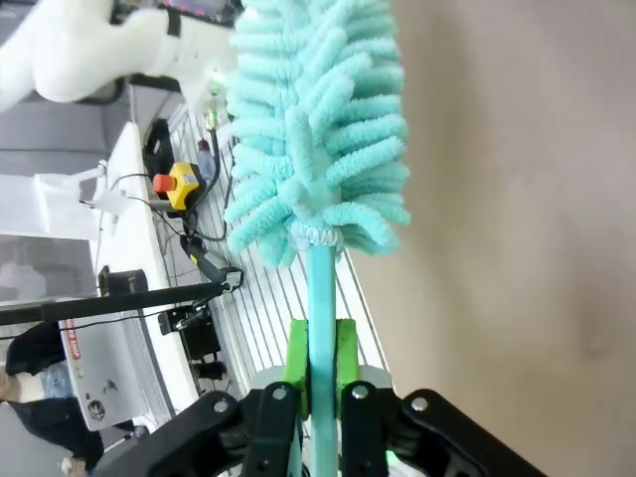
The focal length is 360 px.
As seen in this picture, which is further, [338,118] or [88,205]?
[88,205]

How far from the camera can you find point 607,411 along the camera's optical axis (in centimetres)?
17.9

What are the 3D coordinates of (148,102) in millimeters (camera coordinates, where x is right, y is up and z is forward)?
(-1454, 1220, 2677)

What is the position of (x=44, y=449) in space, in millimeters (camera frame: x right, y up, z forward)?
(-1325, -988, 1156)

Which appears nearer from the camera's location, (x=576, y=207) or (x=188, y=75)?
(x=576, y=207)

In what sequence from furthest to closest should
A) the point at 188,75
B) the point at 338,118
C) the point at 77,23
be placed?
1. the point at 188,75
2. the point at 77,23
3. the point at 338,118

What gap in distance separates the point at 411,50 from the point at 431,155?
0.10m

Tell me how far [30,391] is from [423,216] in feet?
5.49

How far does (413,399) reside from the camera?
0.09 meters

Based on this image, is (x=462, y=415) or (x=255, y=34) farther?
(x=255, y=34)

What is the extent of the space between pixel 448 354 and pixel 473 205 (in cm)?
12.1

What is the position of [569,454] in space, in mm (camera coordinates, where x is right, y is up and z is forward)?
(197, -164, 196)

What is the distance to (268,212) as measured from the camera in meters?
0.12

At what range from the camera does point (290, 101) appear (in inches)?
4.46

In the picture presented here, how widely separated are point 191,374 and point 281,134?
0.69 m

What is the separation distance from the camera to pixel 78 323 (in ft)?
2.51

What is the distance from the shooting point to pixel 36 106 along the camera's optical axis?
9.046 ft

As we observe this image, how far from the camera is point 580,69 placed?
0.599 feet

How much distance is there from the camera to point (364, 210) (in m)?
0.11

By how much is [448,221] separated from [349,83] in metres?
0.19

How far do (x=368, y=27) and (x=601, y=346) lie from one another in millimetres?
246

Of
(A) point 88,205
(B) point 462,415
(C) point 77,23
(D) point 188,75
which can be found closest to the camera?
(B) point 462,415

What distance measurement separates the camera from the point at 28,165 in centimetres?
258.9
